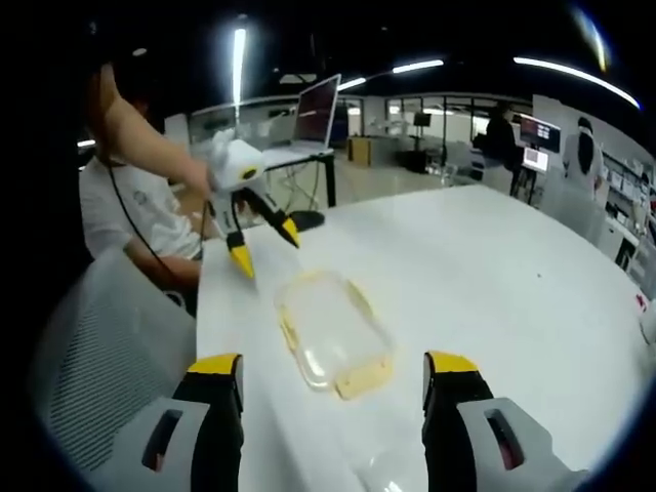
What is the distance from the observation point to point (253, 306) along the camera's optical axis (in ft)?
0.957

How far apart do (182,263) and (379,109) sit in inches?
200.07

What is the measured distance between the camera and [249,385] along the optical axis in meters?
0.189

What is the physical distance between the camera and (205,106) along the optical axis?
11.548 ft

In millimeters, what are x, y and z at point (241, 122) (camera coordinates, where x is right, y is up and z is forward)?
(-2015, 2904, 3910)

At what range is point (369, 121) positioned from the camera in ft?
14.013

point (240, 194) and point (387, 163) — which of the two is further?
point (387, 163)

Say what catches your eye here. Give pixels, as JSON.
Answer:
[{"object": "white shirt", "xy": [133, 205]}]

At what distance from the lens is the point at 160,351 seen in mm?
182

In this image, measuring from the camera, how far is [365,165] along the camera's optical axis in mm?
4261

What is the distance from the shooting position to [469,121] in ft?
10.392

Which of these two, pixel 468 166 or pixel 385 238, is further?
pixel 468 166

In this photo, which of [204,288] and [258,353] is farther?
[204,288]

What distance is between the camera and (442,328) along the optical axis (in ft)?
0.786

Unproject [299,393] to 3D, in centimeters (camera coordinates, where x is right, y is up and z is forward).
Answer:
(-3.2, -14.3, 18.5)

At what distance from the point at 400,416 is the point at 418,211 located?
52.1 centimetres

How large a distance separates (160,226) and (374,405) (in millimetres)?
779

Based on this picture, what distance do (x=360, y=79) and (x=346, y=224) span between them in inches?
197.65
